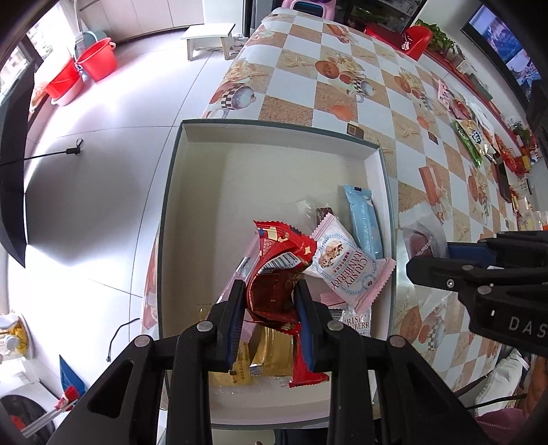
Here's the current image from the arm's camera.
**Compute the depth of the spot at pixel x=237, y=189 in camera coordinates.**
roughly 19 cm

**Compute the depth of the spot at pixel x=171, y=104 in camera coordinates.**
roughly 80 cm

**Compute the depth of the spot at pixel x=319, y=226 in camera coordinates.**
roughly 18 cm

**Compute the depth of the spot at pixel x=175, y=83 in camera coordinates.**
roughly 82 cm

